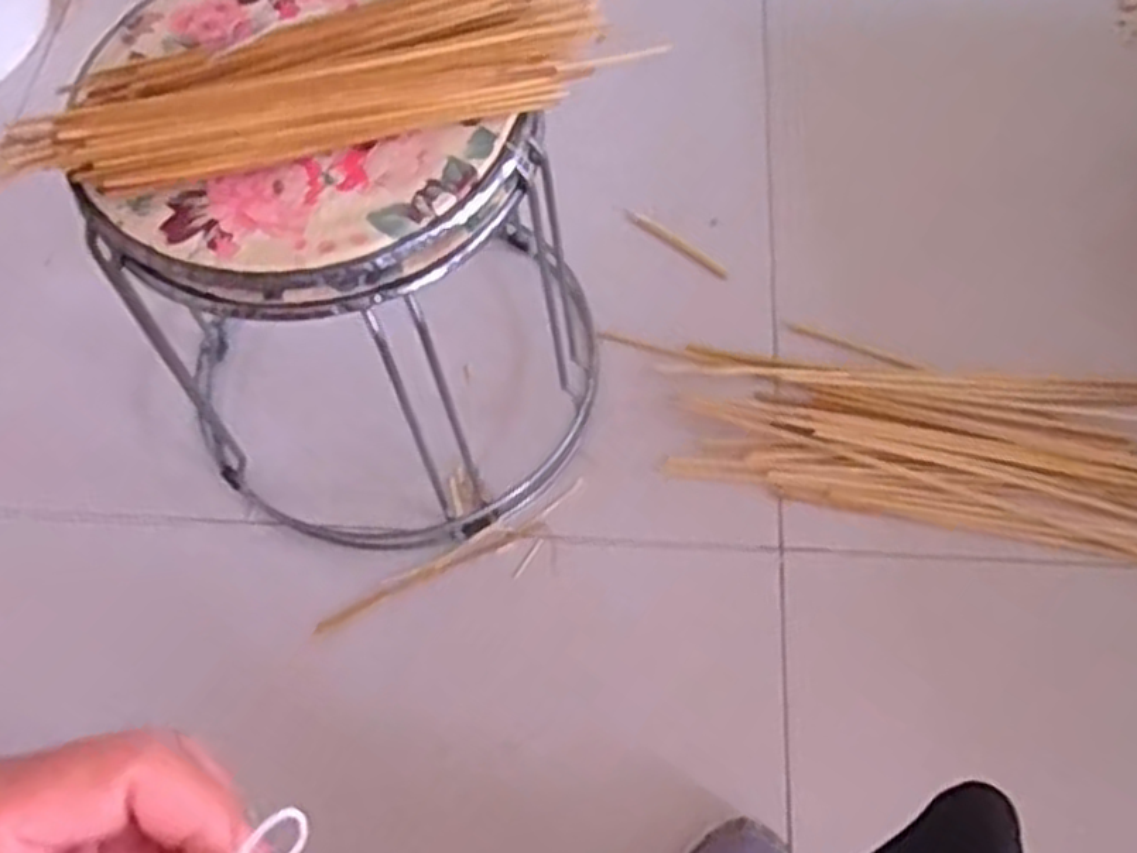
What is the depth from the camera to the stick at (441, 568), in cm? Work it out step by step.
Edges: (314, 627), (547, 525)
Real span parallel to the image plane ≈ 21.1 cm
Span in pixels = √((547 - 314)² + (627 - 525)²) = 254 px
Focal length ≈ 980 px
Depth = focal length × real span / span in pixels = 980 × 21.1 / 254 = 81.4 cm
